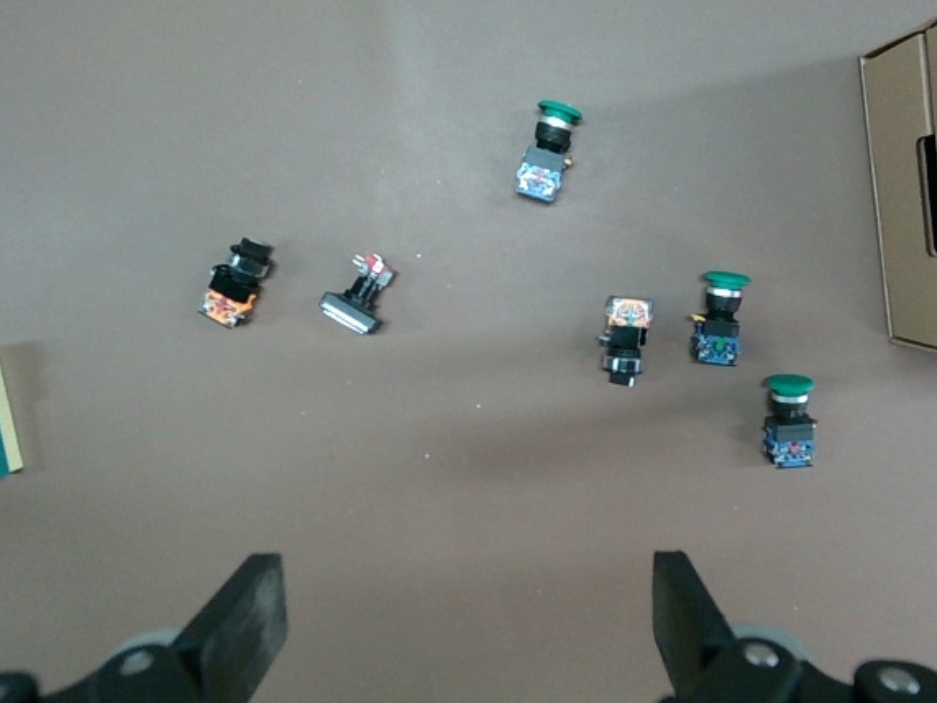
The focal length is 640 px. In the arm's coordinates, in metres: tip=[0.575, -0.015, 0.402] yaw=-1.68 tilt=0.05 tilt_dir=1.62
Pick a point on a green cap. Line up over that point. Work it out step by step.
Green cap: at (557, 109)
Where the gripper would land: (513, 350)
Error right in the picture ≈ 0.038 m
Error up in the picture ≈ 0.201 m
Picture right, in the arm's axes = (cos(yaw), sin(yaw)) = (cos(-1.68), sin(-1.68)) = (-0.109, -0.994)
Picture up, in the arm's axes = (-sin(yaw), cos(yaw)) = (0.994, -0.109)
Move = error right · picture right + error up · picture up = 0.038 · (-0.109, -0.994) + 0.201 · (0.994, -0.109) = (0.196, -0.060) m
Target = tip + move = (0.575, -0.015) + (0.196, -0.060) = (0.771, -0.075) m
Length of the move = √(0.196² + (-0.060)²) = 0.205 m
Lined up before the move (within 0.02 m)? 0.205 ≥ 0.02, so no
